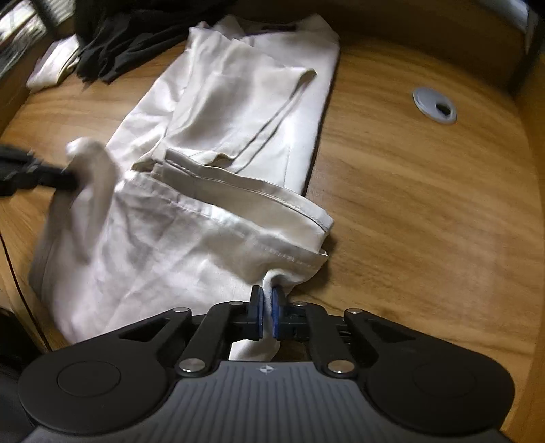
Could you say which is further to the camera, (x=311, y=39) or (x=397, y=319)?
(x=311, y=39)

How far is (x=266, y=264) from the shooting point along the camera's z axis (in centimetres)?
14.5

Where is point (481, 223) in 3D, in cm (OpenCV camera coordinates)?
(20.9, -0.8, 18.5)

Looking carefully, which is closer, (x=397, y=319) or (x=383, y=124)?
(x=397, y=319)

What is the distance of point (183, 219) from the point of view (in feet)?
0.500

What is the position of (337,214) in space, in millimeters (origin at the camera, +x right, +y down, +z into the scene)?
(57, -14, 207)

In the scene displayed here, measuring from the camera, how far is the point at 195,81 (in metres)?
0.256

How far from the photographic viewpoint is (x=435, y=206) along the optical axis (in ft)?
0.649

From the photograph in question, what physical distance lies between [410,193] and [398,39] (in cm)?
27.2

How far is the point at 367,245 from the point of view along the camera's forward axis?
0.642 feet

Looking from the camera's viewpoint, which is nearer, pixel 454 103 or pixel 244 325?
pixel 244 325

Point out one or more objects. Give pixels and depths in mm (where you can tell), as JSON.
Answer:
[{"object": "wooden tabletop", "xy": [426, 191], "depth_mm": 204}, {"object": "grey cable grommet", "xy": [434, 104]}, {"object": "pale garment", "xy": [238, 112], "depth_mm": 240}]

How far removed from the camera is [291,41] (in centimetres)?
27.8

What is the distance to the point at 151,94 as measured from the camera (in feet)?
0.908

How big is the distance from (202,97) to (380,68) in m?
0.239

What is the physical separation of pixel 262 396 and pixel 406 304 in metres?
0.172

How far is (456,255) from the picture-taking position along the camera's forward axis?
181 mm

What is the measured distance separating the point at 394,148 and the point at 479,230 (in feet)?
0.395
